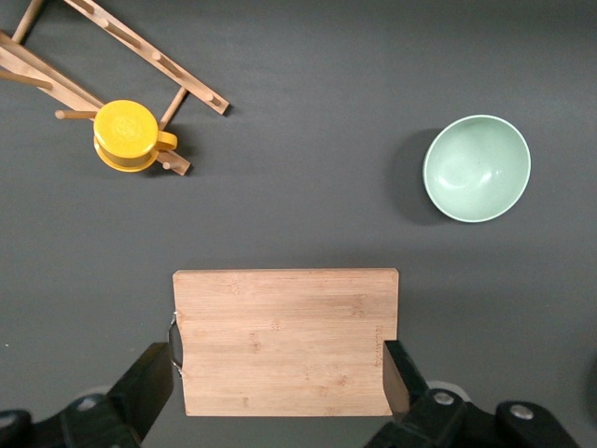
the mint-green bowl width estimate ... 13.5 cm
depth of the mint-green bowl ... 49.1 cm
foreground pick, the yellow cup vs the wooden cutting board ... the yellow cup
